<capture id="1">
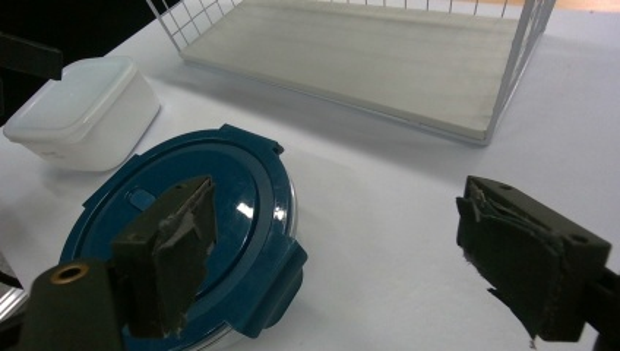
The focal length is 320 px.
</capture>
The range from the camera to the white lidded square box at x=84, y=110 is 300 mm.
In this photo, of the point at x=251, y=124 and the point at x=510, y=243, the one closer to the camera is the point at x=510, y=243.
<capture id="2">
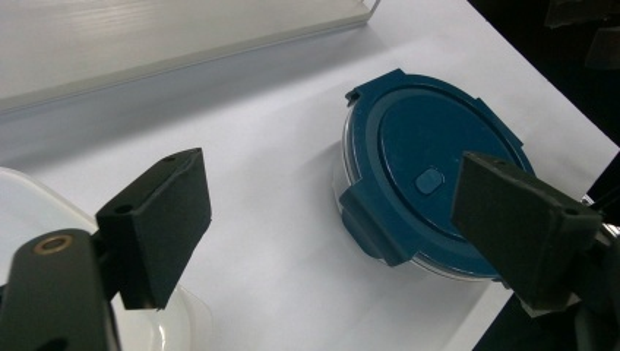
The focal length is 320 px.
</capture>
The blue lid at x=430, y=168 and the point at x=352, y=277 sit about 92 mm from each other.
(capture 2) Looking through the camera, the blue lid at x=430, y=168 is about 195 mm away.
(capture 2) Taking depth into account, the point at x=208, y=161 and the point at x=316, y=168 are 83 mm apart.
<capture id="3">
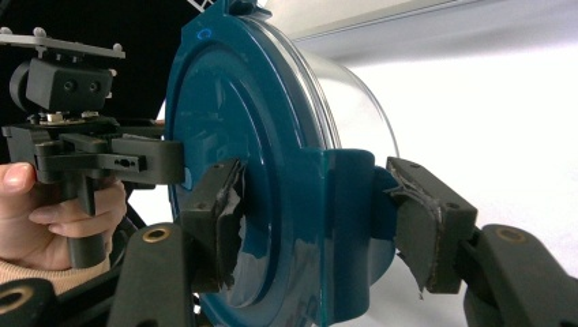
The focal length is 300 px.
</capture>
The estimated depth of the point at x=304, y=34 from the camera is 326 mm.
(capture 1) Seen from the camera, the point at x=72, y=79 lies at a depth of 342 mm.
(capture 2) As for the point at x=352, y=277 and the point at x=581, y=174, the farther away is the point at x=581, y=174.
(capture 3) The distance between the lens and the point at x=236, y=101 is 104 mm.
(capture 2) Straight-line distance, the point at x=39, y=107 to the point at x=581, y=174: 526 mm.
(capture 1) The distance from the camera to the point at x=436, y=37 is 317 mm.
